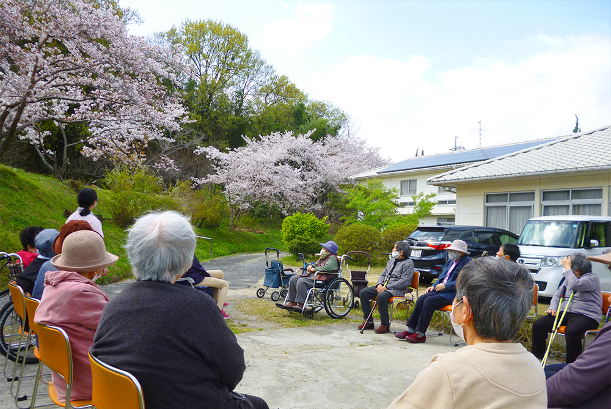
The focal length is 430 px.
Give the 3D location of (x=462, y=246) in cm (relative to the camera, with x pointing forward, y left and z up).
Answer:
(592, -218, -58)

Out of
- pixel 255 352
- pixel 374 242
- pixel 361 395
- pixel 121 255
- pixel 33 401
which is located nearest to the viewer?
pixel 33 401

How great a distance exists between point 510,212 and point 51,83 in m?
13.2

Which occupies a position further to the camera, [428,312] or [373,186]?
[373,186]

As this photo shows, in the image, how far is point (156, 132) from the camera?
52.3 feet

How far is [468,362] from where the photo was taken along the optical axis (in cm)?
151

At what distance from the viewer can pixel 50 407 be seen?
3469 mm

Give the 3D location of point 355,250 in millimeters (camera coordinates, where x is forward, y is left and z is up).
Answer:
(15688, -1832, -1686)

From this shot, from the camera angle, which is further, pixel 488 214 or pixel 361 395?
pixel 488 214

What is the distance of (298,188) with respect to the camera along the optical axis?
27359mm

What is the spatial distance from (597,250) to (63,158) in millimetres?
20247

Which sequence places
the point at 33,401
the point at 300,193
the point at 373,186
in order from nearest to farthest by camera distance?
the point at 33,401 → the point at 373,186 → the point at 300,193

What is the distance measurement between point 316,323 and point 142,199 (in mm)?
10127

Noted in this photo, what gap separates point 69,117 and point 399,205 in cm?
1749

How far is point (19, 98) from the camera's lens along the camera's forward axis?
10.7 m

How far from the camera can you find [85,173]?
66.5 ft

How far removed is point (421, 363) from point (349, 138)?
107 ft

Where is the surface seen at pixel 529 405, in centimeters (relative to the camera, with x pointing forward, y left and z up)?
(150, -79, -71)

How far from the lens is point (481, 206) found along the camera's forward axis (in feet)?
43.9

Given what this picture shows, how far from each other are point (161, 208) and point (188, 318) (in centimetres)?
1377

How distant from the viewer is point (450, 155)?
81.8 ft

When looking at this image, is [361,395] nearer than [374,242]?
Yes

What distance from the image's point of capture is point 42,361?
2709 millimetres
